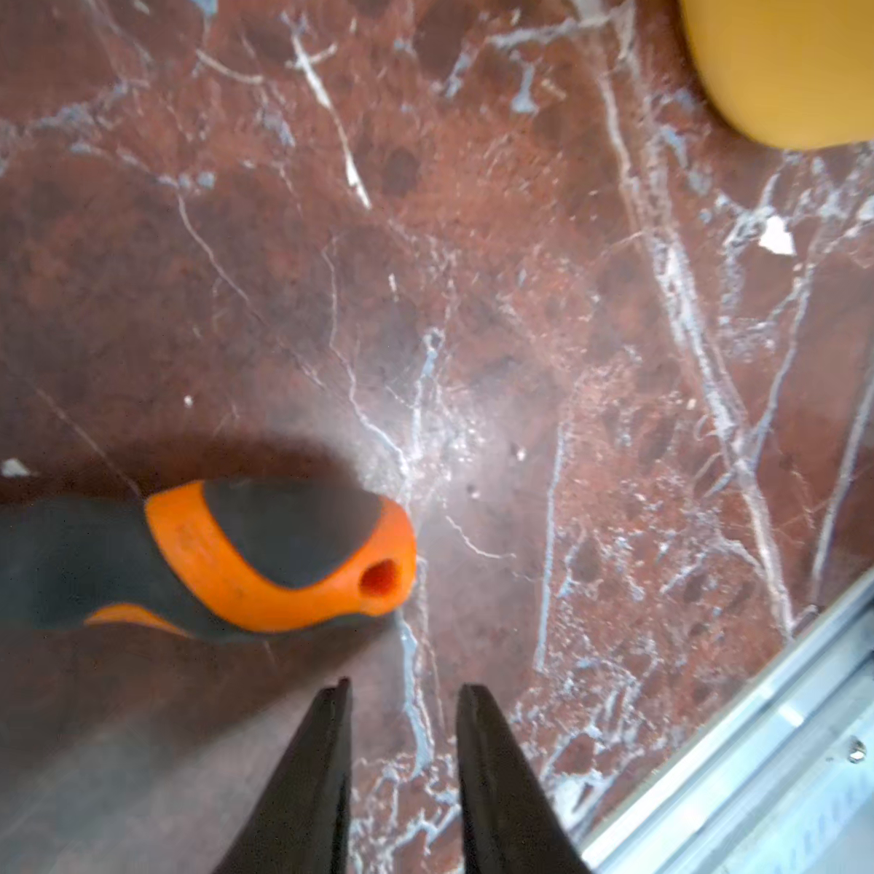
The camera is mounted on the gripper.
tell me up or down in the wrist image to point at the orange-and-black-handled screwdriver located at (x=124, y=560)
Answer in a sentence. It's up.
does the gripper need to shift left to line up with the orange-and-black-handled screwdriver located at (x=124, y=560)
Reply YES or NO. YES
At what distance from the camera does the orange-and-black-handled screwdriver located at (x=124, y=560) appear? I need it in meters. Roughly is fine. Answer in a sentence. It's 0.07 meters away.
